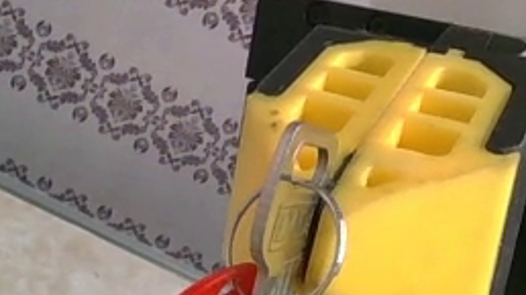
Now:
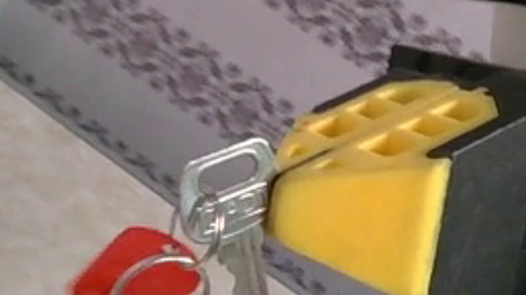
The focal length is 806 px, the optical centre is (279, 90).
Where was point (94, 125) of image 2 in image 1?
out of view
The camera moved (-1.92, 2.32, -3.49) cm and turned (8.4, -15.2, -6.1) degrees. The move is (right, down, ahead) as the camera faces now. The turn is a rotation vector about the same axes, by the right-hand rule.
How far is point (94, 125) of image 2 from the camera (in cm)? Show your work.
Match in image 1: out of view, so can't triangulate
Estimated depth ≈ 81.2 cm
